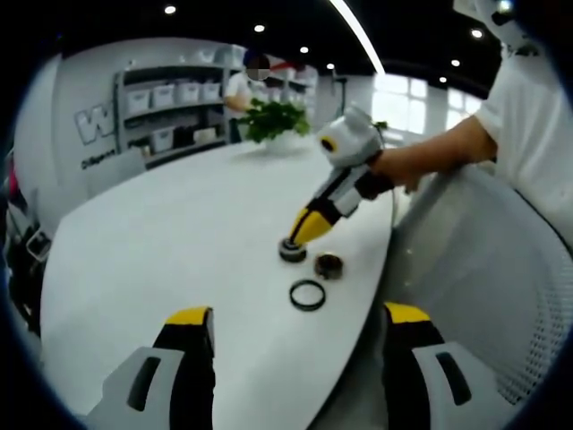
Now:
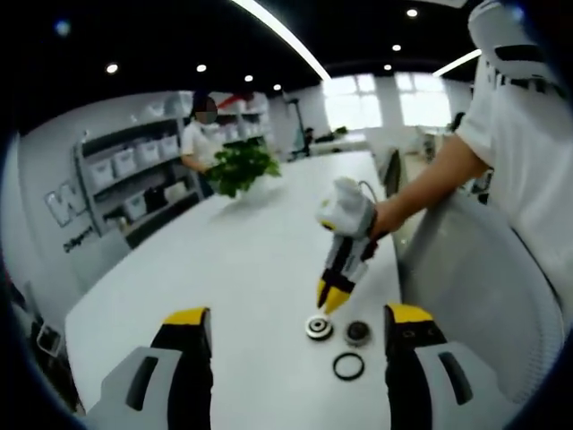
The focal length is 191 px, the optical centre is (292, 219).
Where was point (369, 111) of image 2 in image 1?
[414, 116]
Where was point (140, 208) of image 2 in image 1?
[166, 141]
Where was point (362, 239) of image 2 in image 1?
[361, 166]
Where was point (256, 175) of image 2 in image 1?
[285, 128]
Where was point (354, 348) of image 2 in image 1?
[322, 278]
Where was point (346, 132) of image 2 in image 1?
[385, 127]
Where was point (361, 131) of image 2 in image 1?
[401, 132]
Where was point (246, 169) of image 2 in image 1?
[277, 119]
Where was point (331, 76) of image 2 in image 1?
[386, 71]
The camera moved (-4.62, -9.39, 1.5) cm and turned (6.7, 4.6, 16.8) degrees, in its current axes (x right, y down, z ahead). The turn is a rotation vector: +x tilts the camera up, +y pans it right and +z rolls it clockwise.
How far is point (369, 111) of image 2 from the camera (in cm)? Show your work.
Same point in image 1: (414, 116)
Lens distortion: too large to triangulate
Depth: about 403.2 cm
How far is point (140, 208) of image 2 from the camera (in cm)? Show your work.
Same point in image 1: (166, 141)
Lens distortion: too large to triangulate
Depth: about 170.5 cm
